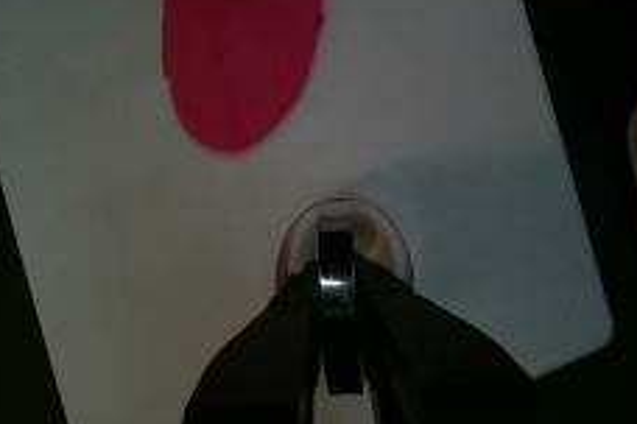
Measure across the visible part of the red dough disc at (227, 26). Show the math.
Physical size ≈ 7.8 cm
Opposite edges: (163, 26), (319, 26)
Apparent size = 319 − 163 = 156 px
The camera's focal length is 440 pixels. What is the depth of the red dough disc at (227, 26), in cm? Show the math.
Depth = focal length × physical size / apparent size = 440 × 7.8 / 156 = 22.0 cm
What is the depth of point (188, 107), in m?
0.216
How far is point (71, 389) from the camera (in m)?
0.226
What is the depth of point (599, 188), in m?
0.210
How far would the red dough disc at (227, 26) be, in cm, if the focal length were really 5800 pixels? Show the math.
Depth = focal length × physical size / apparent size = 5800 × 7.8 / 156 = 290.0 cm
